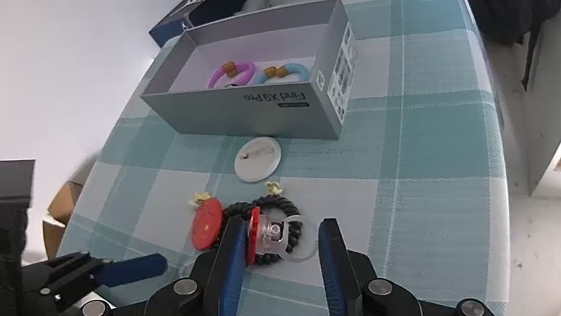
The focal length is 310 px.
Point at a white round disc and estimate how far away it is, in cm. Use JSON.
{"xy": [257, 159], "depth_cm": 25.0}
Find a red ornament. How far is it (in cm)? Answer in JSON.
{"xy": [206, 223], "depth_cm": 22.1}
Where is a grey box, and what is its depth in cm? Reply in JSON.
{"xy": [310, 34], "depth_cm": 26.9}
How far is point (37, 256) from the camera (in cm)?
76.7
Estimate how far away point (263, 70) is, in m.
0.311
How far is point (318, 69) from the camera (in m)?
0.192
